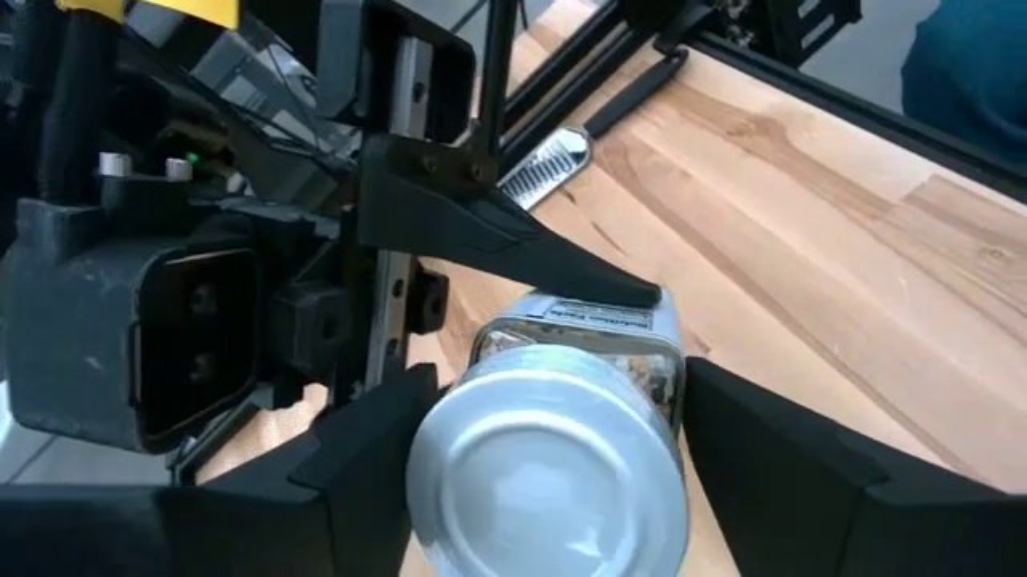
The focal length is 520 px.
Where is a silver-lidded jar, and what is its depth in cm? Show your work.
Location: (548, 472)
Endpoints: (413, 445), (676, 445)
Apparent span = 676 − 413 = 263 px
Actual span ≈ 3.9 cm
Depth = focal length × actual span / apparent span = 520 × 3.9 / 263 = 7.7 cm
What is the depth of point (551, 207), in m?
0.499
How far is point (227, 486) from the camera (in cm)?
5.7
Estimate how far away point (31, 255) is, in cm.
10.8
